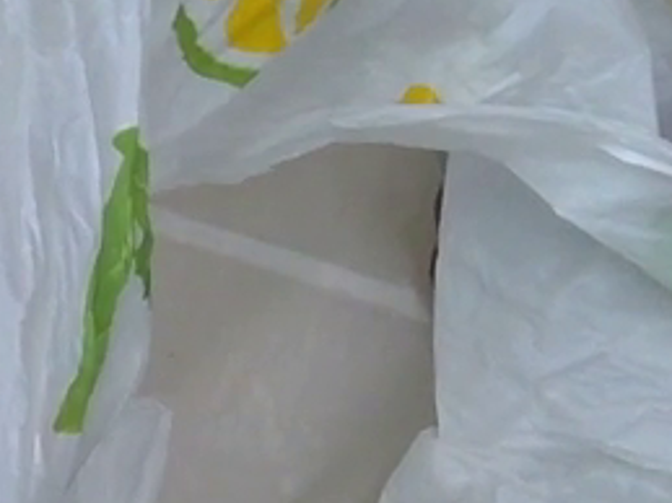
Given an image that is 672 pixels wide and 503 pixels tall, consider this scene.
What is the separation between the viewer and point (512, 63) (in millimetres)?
268

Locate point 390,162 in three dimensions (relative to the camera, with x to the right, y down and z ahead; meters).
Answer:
(0.016, -0.029, 0.390)

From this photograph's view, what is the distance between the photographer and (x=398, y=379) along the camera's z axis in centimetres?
38.0

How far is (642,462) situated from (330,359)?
104 millimetres

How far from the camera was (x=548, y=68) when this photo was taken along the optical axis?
271 millimetres

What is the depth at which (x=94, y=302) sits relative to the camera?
0.471 feet

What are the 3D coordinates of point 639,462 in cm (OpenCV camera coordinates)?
(8.0, 5.8, 32.4)

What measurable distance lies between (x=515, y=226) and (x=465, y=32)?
0.083 m

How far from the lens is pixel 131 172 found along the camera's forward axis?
15.1 cm

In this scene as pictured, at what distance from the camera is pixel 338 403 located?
38.0 cm

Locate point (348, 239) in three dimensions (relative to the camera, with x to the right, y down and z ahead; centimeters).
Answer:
(0.3, -0.3, 38.8)

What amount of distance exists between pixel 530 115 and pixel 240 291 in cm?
14.4

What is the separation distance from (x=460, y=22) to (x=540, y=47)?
0.020 meters

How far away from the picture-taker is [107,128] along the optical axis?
6.07 inches

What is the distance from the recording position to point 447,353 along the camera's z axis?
342 millimetres

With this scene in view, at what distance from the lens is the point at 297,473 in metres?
0.377
